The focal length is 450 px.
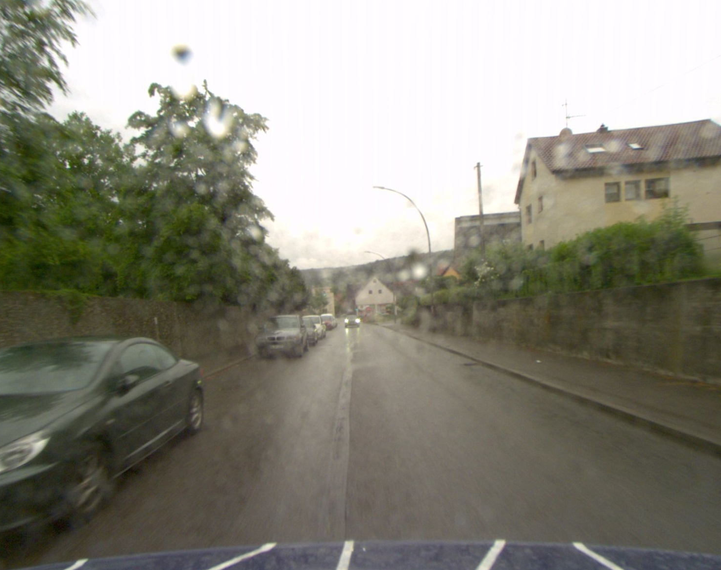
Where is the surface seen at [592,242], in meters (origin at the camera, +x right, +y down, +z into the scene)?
(5.95, -1.06, 11.75)

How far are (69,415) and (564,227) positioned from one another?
88.8 ft

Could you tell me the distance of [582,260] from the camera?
12.1 meters

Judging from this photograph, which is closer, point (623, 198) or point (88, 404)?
point (88, 404)

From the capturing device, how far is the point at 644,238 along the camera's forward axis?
10376 millimetres

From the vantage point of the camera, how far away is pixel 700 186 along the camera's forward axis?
25.5m

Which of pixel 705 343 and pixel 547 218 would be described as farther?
pixel 547 218

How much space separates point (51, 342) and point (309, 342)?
11.8 metres

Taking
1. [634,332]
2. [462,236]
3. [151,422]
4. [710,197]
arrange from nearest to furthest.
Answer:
[151,422] → [634,332] → [710,197] → [462,236]

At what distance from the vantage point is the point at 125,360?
466cm

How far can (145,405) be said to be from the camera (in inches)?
175

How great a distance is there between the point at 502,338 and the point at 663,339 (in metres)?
9.06

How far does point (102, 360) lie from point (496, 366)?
10402 mm

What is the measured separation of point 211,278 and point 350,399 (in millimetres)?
10392

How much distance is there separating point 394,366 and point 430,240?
17657mm

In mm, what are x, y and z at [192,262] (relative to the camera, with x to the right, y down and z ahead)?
(-6559, -820, 17282)

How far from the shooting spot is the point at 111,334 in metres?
11.4

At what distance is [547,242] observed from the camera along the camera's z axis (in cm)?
2866

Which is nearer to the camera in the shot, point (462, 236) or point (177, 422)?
point (177, 422)

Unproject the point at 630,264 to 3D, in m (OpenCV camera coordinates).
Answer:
(6.06, -0.43, 10.29)

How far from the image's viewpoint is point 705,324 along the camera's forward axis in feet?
24.3

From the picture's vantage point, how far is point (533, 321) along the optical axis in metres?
14.4

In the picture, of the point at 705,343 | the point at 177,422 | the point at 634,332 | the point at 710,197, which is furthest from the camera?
the point at 710,197
